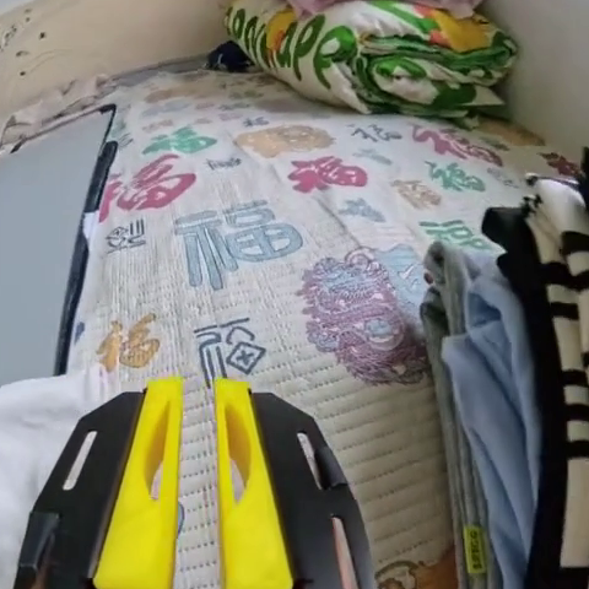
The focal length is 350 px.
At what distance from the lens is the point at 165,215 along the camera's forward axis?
0.558 meters

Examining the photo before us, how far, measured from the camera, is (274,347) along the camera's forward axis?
1.187 ft

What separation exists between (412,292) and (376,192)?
0.261 meters

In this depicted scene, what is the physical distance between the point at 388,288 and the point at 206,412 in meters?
0.270

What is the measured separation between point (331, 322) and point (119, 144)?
2.783 feet

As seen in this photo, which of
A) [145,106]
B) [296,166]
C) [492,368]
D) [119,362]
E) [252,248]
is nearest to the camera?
[492,368]

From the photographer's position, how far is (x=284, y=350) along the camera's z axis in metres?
0.359

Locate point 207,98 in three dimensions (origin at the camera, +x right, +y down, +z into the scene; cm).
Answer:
(-26.8, -73.7, 119.8)

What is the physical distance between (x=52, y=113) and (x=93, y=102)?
0.790ft

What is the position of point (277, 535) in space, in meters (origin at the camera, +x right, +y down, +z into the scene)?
(-0.001, 0.048, 0.060)

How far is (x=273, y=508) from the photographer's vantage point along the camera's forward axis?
0.217 ft

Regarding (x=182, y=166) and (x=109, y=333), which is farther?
(x=182, y=166)

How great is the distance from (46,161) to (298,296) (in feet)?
3.147

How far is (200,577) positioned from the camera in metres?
0.196

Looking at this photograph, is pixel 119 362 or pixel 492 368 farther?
pixel 119 362

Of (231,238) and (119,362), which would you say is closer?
(119,362)

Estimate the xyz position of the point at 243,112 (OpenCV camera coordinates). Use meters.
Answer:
(-0.123, -0.564, 1.023)

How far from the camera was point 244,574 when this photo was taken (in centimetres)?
5.0

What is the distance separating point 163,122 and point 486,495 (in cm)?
117.7

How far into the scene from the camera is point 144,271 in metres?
0.449

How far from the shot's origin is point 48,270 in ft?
1.457

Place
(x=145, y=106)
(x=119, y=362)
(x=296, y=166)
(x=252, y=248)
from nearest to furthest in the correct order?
(x=119, y=362) → (x=252, y=248) → (x=296, y=166) → (x=145, y=106)

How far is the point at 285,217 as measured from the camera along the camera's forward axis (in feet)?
1.801
